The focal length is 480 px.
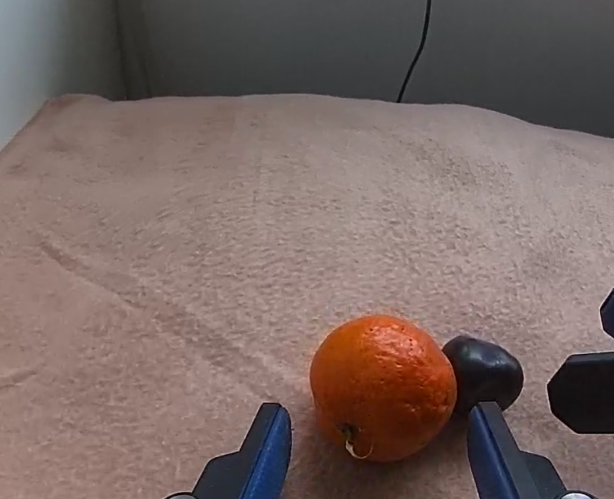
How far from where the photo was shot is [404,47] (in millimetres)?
381

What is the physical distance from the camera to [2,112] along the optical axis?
0.234 metres

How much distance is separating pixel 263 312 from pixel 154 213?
2.91 inches

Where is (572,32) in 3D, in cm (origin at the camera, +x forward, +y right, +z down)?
(35.4, 23.2, -20.6)

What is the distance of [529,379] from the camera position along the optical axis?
0.145 m

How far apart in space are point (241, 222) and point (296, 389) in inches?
3.22

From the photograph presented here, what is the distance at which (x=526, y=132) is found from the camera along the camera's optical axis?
26.8cm

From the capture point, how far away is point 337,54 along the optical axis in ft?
1.289

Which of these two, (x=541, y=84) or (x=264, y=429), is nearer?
(x=264, y=429)

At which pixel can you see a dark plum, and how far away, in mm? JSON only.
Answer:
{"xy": [486, 372], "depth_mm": 128}

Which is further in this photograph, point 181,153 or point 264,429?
point 181,153

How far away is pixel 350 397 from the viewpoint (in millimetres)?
112

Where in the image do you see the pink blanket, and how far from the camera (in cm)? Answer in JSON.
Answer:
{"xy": [156, 241], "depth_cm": 18.9}

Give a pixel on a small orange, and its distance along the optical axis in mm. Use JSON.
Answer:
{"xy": [381, 389], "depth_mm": 110}

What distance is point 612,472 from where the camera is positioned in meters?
0.117

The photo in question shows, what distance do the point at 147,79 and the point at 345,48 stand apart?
0.615 ft

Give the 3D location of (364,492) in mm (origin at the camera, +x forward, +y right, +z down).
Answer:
(118, 14, 66)

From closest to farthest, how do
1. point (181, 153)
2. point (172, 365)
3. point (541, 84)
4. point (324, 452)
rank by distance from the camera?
point (324, 452), point (172, 365), point (181, 153), point (541, 84)

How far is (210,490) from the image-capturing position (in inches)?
3.29

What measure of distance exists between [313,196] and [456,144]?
0.091m
